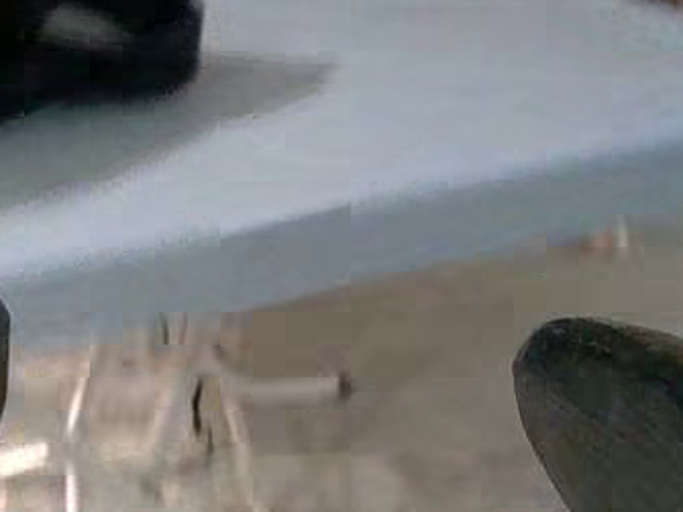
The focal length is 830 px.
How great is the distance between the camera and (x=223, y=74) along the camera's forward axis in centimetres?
48.0

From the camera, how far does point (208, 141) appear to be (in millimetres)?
399

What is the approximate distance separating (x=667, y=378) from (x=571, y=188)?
0.29m

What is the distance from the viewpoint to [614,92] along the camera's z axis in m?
0.41

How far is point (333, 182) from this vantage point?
1.162 feet

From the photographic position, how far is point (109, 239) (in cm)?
32.6

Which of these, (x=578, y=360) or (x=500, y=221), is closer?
(x=578, y=360)

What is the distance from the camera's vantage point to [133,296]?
32.8cm

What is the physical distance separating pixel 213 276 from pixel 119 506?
41.2 cm

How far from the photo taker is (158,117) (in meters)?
0.43

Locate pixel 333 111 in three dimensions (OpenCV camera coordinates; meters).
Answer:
(-0.005, -0.072, 0.420)

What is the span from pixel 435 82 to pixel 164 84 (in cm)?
14.5

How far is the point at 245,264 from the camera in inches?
13.21

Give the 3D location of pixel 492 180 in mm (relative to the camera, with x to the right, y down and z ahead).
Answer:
(60, -31, 353)

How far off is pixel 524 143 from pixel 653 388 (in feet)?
0.99

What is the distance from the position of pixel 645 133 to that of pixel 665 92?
50 mm

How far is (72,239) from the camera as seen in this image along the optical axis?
1.075 ft

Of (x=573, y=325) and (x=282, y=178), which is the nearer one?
(x=573, y=325)

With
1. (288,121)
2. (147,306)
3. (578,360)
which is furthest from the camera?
(288,121)

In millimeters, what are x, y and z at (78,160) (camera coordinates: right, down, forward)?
(-128, -47, 393)

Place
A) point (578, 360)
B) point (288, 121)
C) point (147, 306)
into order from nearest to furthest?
point (578, 360) < point (147, 306) < point (288, 121)

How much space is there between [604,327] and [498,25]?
1.473 ft

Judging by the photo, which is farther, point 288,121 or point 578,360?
point 288,121
